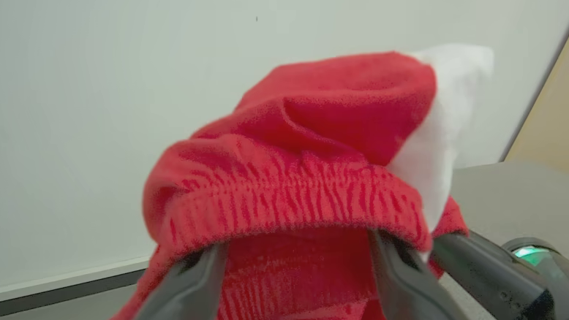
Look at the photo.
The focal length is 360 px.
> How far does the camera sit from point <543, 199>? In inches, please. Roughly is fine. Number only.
32
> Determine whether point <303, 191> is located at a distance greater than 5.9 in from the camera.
No
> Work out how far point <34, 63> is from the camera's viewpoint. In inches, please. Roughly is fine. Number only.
21
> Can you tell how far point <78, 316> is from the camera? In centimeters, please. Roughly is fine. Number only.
70
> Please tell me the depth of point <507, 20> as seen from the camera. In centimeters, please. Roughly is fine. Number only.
117
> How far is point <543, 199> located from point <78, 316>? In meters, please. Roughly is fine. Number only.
1.07
